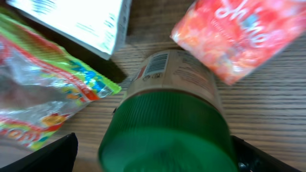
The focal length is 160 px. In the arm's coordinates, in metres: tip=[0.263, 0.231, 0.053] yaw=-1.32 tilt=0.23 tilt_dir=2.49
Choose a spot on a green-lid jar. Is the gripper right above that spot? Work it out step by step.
Green-lid jar: pixel (177, 76)
Spot straight below the gripper: (164, 86)
Offset right in the picture ≈ 0.011 m
Offset up in the picture ≈ 0.039 m
Picture right, in the arm's axes = (cos(yaw), sin(yaw)) = (cos(-1.32), sin(-1.32)) = (0.248, -0.969)
Picture up, in the arm's axes = (-sin(yaw), cos(yaw)) = (0.969, 0.248)
Move = offset right * picture right + offset up * picture up = 0.011 * (0.248, -0.969) + 0.039 * (0.969, 0.248) = (0.041, -0.001) m
Target = tip + move = (0.263, 0.231) + (0.041, -0.001) = (0.304, 0.230) m
Length of the move = sqrt(0.041^2 + (-0.001)^2) = 0.041 m
Lined up (within 0.02 m)? 0.041 >= 0.02, so no
